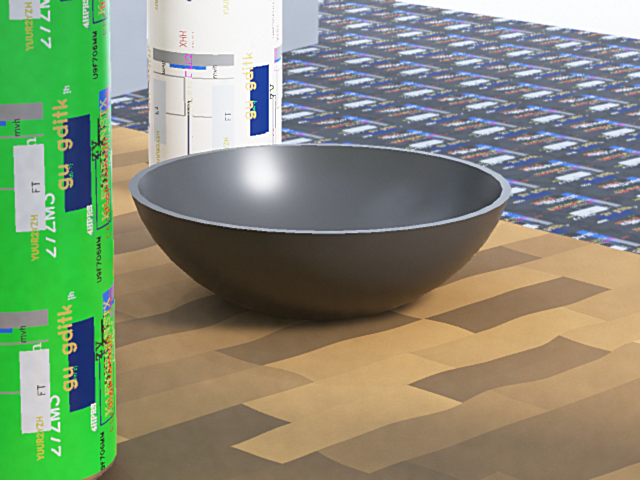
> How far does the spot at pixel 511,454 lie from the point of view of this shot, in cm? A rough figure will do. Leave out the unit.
56
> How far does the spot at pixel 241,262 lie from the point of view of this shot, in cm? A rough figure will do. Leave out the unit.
65
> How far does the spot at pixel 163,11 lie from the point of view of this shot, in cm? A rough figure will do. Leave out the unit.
81
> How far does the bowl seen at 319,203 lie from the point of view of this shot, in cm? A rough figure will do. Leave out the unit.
75
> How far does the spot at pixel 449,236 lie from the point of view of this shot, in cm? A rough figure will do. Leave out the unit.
65
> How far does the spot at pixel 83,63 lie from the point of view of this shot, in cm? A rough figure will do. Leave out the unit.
50
